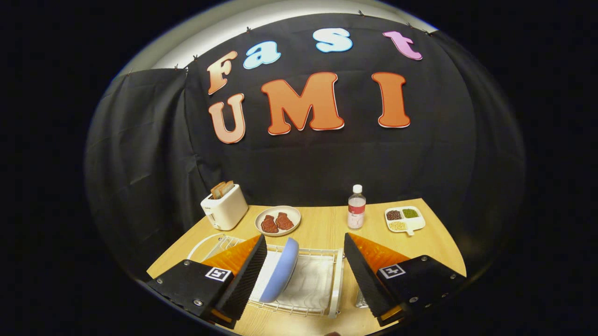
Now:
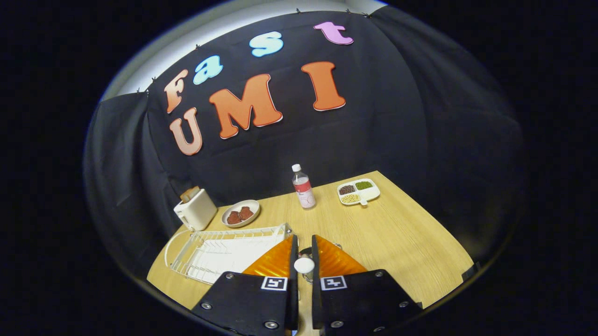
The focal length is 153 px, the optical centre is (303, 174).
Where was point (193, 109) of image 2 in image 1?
[240, 95]
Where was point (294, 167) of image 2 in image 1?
[355, 187]
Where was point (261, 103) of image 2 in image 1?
[323, 105]
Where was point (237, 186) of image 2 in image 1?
[274, 188]
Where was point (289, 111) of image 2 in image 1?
[351, 120]
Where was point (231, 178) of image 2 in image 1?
[271, 177]
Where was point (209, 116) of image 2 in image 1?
[258, 107]
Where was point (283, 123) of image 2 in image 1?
[342, 132]
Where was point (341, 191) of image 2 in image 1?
[388, 216]
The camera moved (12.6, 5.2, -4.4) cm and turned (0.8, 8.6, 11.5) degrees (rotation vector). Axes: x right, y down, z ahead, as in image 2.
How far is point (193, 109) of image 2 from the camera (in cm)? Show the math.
Match in image 1: (240, 95)
Lens distortion: too large to triangulate
Depth ≈ 62.2 cm
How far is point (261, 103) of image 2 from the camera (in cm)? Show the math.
Match in image 1: (323, 105)
Lens distortion: too large to triangulate
Depth ≈ 62.5 cm
